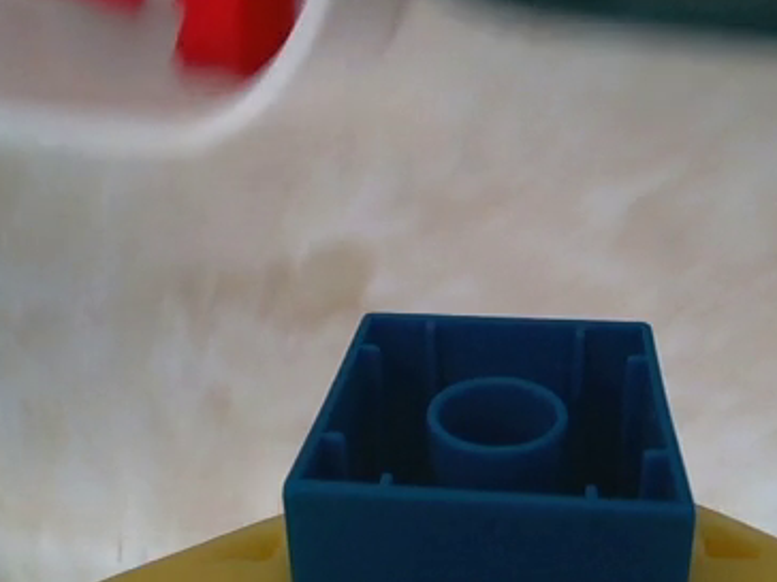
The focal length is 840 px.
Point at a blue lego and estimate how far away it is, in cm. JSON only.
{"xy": [489, 506], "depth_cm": 5.7}
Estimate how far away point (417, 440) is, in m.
0.09
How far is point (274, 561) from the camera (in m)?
0.08
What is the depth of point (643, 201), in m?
0.24
